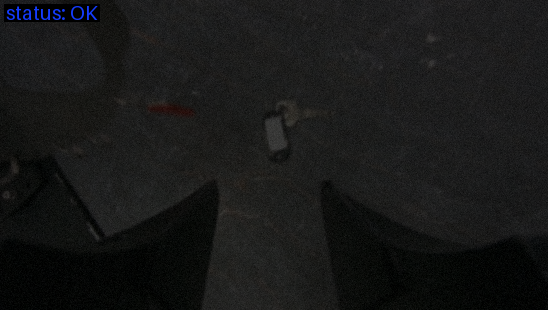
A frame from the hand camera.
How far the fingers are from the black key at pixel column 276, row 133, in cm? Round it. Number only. 11
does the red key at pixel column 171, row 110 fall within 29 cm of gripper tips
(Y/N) Y
